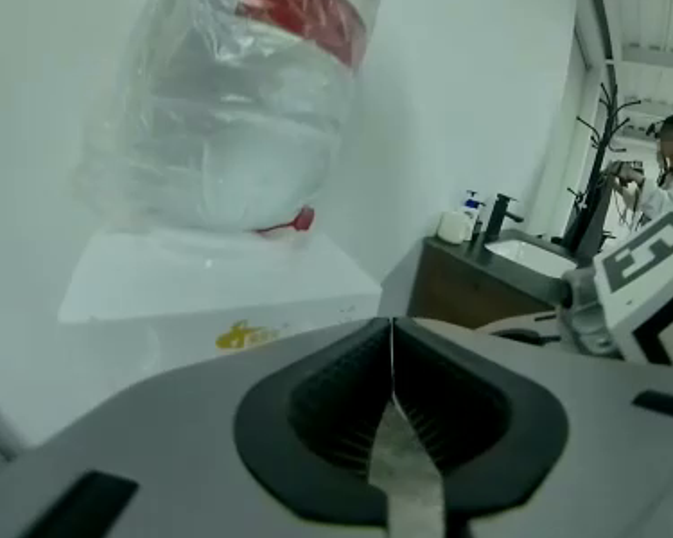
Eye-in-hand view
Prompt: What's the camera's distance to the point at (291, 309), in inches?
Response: 9.9 in.

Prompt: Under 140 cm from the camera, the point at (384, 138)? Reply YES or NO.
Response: YES.

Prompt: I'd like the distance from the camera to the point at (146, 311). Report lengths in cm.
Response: 19.1 cm.

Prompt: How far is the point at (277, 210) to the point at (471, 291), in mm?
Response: 635 mm.

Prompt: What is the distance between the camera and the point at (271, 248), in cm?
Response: 30.1 cm.

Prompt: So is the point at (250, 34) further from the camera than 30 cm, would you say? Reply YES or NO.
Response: NO.

